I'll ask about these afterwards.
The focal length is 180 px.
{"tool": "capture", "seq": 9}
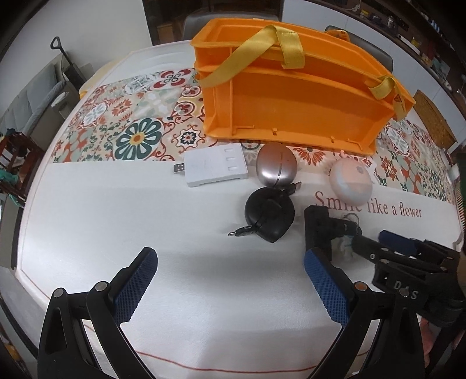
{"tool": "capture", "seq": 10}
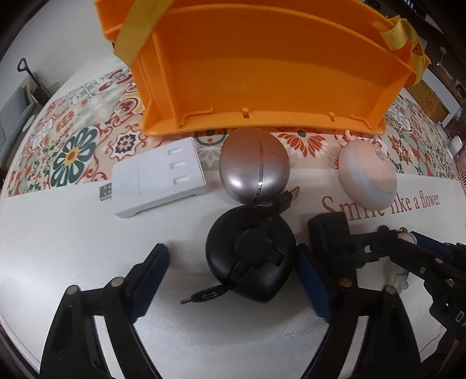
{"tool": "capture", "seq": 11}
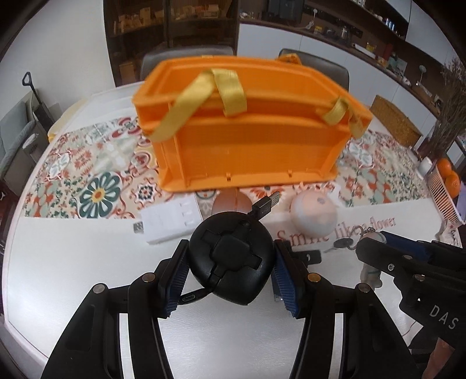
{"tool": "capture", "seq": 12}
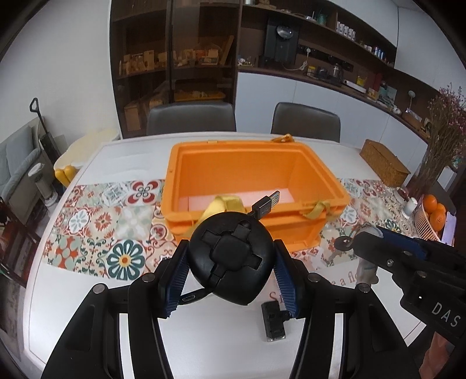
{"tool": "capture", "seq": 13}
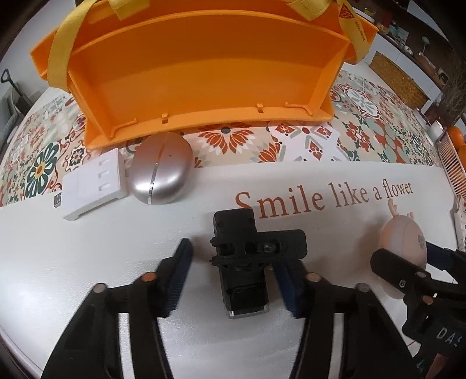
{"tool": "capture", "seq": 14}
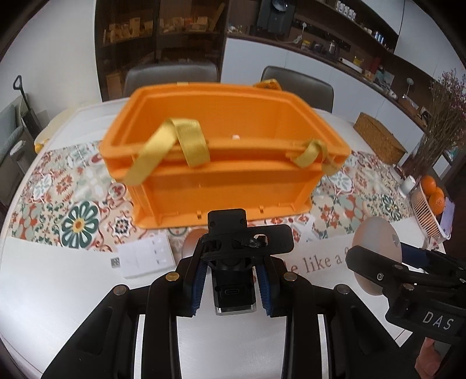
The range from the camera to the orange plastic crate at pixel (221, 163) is 0.18m.
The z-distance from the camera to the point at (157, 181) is 0.18m.
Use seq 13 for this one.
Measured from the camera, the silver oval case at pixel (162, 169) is 0.12m away.
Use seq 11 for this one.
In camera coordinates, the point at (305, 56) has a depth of 0.54m.
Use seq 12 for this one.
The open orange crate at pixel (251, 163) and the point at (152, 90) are 1.31m apart.
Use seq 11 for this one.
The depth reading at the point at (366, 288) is 0.06m.
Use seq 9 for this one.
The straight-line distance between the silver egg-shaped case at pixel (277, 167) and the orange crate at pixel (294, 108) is 0.08m.
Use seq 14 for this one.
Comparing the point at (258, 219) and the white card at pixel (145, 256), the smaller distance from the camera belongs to the white card at pixel (145, 256).
